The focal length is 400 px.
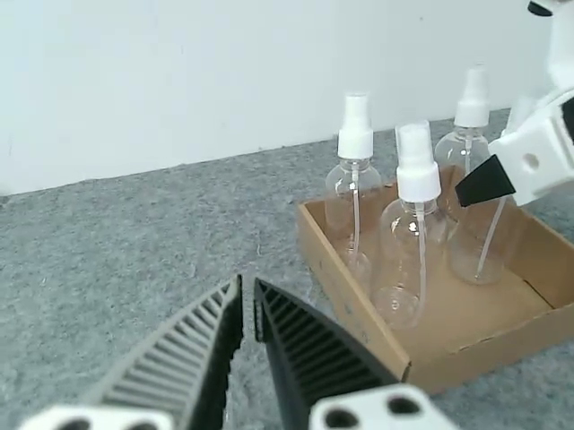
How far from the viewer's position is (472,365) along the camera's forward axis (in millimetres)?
228

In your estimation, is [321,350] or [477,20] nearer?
[321,350]

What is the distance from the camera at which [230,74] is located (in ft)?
1.408

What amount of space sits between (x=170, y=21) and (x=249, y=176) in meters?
0.164

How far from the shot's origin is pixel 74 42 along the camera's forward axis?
1.250 feet

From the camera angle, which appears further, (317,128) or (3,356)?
(317,128)

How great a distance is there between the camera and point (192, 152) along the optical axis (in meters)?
0.468

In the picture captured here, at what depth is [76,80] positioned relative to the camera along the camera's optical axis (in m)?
0.400

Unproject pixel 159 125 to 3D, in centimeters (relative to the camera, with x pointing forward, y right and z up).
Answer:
(44.4, -13.9, 10.1)

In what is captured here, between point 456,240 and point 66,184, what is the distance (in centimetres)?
37.9

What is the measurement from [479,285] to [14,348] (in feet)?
1.082

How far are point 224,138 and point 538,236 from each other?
0.326m

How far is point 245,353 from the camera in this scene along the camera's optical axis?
263 millimetres

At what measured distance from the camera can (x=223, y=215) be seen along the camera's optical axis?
0.362 m

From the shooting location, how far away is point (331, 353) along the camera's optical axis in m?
0.093

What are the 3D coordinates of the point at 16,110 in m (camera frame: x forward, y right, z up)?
(0.402, -0.267, 0.107)

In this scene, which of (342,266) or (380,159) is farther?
(380,159)

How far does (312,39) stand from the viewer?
0.426m

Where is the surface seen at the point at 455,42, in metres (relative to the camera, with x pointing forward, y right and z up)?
(0.461, 0.192, 0.200)

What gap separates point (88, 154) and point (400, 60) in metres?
0.363

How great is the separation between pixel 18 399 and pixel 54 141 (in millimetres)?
273

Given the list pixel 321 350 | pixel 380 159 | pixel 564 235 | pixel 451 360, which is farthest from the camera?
pixel 380 159

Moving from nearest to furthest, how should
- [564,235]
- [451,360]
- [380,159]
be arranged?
[451,360] → [564,235] → [380,159]
